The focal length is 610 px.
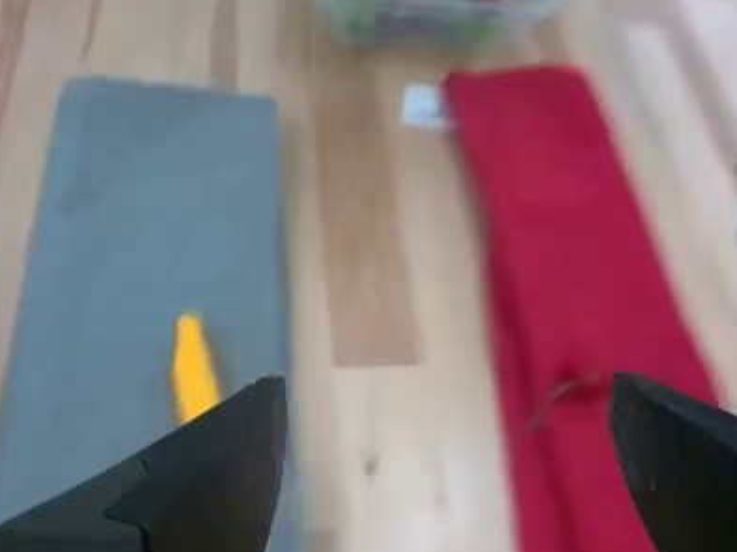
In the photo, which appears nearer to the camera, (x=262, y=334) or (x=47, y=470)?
(x=47, y=470)

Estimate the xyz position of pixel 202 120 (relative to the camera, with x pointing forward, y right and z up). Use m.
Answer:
(0.336, -0.090, 0.085)

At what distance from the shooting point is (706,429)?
0.078 m

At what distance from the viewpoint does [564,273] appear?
347 mm

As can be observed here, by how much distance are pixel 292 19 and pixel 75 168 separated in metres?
0.184

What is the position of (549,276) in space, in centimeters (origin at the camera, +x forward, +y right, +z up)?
(34.1, 10.3, -0.1)

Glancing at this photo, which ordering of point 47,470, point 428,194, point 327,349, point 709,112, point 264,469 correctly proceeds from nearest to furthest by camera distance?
point 264,469, point 47,470, point 327,349, point 428,194, point 709,112

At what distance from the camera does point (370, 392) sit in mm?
295

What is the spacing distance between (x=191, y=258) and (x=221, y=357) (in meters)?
0.054

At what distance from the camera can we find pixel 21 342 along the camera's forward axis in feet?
0.866

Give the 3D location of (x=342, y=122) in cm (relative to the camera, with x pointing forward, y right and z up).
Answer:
(37.7, -1.6, 9.5)

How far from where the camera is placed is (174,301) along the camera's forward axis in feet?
0.948

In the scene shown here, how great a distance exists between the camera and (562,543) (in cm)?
27.5

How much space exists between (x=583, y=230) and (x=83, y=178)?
11.02 inches

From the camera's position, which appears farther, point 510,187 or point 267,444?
point 510,187

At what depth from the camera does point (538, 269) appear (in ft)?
1.117

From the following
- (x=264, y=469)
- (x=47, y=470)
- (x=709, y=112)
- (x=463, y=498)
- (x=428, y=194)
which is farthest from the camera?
(x=709, y=112)

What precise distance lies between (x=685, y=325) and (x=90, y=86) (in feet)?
1.181

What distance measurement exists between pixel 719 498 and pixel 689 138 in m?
0.445

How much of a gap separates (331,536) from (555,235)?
211 millimetres

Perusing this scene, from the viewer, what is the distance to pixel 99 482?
6.7 centimetres

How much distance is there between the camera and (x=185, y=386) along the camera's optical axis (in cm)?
26.4

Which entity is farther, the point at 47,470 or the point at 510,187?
the point at 510,187
